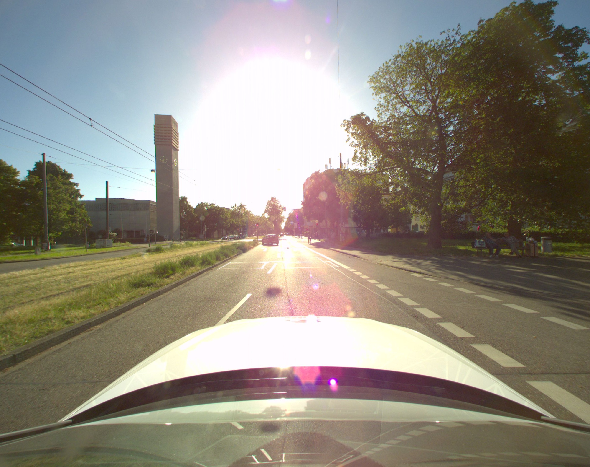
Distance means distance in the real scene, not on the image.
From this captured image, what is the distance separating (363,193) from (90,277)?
56.6ft

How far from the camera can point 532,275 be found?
6.91 m

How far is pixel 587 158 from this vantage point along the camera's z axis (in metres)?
11.7

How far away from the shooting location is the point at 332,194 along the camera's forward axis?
38592mm

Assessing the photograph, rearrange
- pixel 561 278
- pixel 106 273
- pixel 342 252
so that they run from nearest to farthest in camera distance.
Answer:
pixel 561 278, pixel 106 273, pixel 342 252

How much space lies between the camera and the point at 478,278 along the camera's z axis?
6912mm

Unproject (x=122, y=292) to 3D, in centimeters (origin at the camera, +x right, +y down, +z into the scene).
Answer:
(-420, 140, 523)

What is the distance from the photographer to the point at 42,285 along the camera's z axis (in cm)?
652

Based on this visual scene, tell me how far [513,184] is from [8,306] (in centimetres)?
2071

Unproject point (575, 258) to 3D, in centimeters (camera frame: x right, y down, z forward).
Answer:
(1172, 109, 938)

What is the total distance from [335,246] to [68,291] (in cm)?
2035

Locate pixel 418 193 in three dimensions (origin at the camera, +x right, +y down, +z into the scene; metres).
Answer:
(8.38, -2.67, 15.50)

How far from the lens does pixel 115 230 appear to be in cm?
7945

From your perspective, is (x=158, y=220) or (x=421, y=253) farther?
(x=158, y=220)

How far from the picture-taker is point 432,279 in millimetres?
6883

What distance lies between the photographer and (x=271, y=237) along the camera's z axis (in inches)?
1204

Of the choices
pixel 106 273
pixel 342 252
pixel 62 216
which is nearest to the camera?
pixel 106 273

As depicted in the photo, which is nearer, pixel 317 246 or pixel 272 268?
pixel 272 268

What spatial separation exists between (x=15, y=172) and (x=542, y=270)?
70.9 m

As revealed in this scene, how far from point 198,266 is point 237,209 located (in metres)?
67.5

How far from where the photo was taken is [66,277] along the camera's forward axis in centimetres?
790

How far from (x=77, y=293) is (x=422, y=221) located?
77.9 ft
